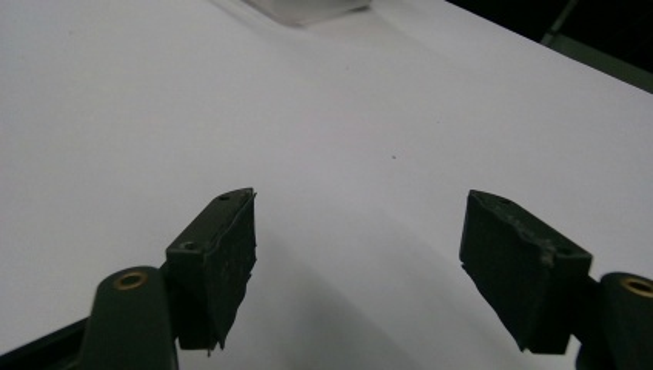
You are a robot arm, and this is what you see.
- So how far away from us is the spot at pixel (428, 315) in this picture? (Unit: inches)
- ~5.3 in
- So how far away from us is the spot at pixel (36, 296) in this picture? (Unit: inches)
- ~4.6 in
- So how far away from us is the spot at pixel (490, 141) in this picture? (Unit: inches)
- ~8.9 in
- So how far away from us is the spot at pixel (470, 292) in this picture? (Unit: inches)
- ~5.7 in
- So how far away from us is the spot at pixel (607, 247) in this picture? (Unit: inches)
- ~7.0 in
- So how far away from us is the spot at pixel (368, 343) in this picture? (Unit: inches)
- ~4.9 in
